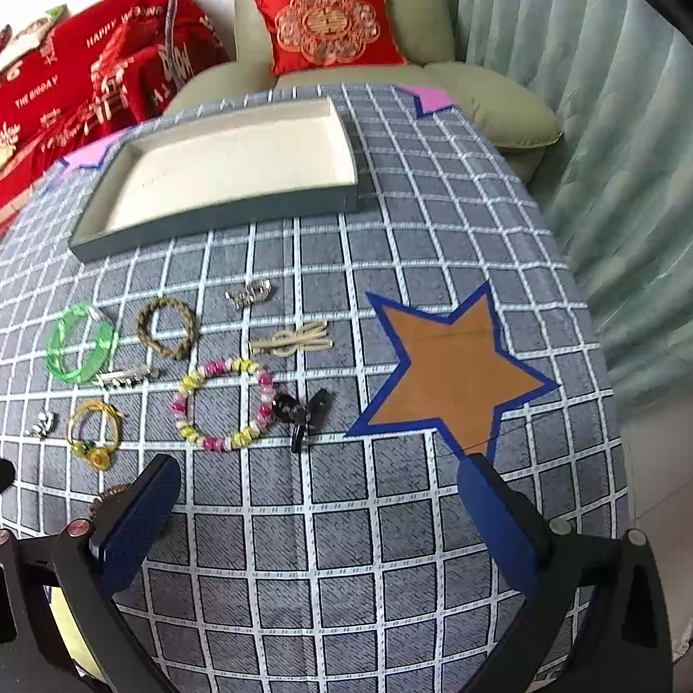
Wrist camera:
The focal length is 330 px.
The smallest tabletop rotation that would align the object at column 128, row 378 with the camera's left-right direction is 10°.
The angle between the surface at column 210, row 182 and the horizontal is 0°.
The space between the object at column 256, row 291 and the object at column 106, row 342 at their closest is 10.0 cm.
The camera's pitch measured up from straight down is 24°.
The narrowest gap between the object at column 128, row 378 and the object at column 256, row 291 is 7.4 cm.
